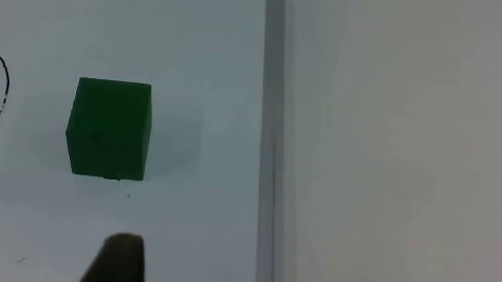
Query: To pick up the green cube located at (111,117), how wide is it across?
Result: 53 mm
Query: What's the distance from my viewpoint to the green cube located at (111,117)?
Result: 418 mm
